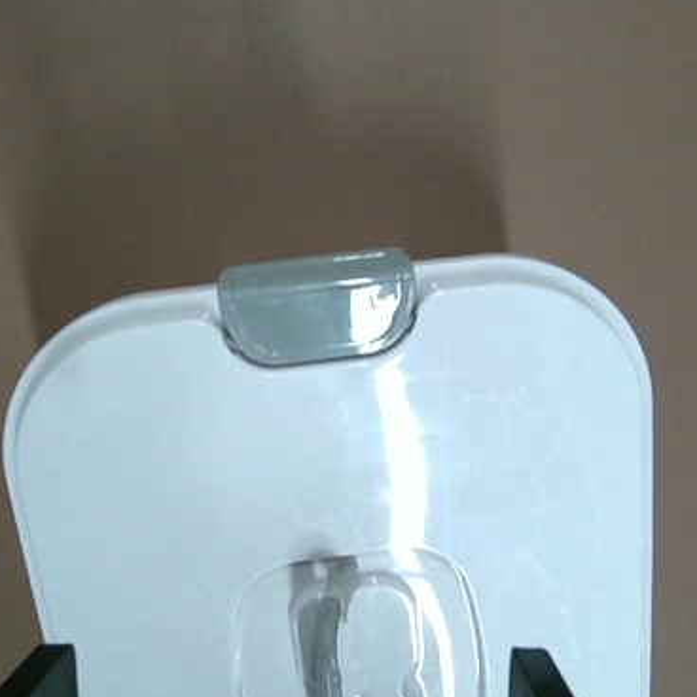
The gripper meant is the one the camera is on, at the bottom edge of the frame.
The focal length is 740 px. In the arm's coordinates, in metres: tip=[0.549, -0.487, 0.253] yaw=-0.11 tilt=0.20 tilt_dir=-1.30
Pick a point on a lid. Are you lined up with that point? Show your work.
Lid: pixel (292, 563)
Spot straight below the gripper: (288, 503)
Gap right in the image ≈ 0.001 m
Gap up in the image ≈ -0.024 m
Image right, in the arm's axes = (cos(yaw), sin(yaw)) = (cos(-0.11), sin(-0.11)) = (0.994, -0.110)
Image up, in the arm's axes = (-sin(yaw), cos(yaw)) = (0.110, 0.994)
Move = gap right * image right + gap up * image up = 0.001 * (0.994, -0.110) + (-0.024) * (0.110, 0.994) = (-0.002, -0.024) m
Goal = tip + move = (0.549, -0.487) + (-0.002, -0.024) = (0.547, -0.511) m
Distance to move = sqrt((-0.002)^2 + (-0.024)^2) = 0.024 m
Lined up (within 0.02 m)? 0.024 >= 0.02, so no
